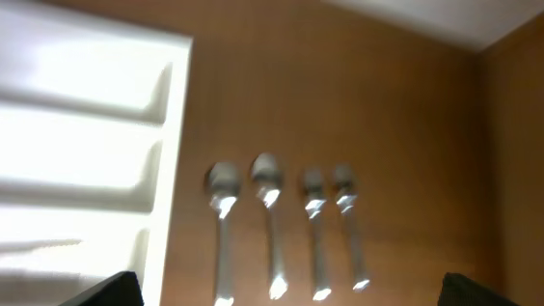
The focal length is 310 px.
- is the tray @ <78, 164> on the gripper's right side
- nope
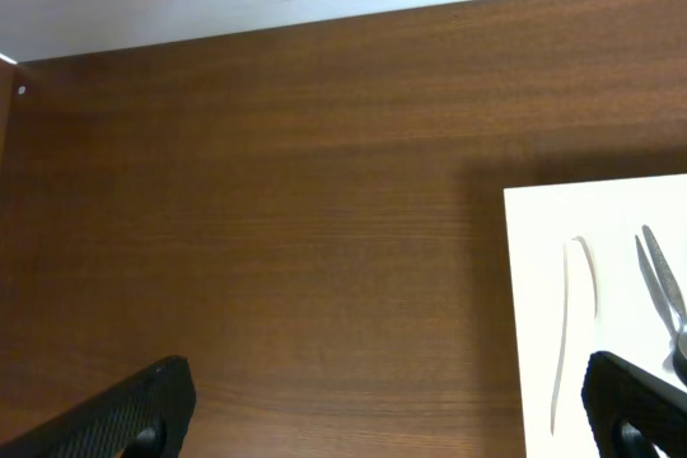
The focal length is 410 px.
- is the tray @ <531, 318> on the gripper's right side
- yep
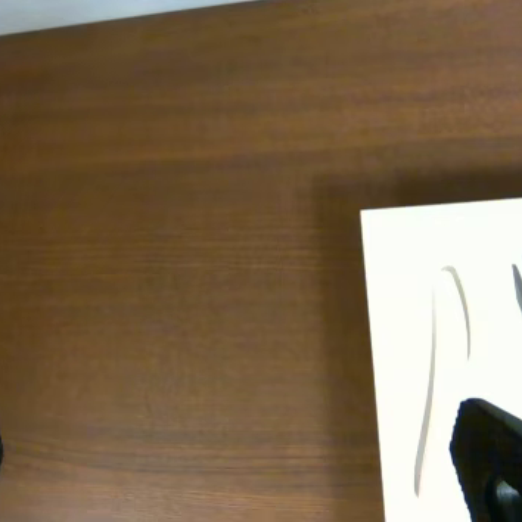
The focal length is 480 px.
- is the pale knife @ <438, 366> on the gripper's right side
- yep
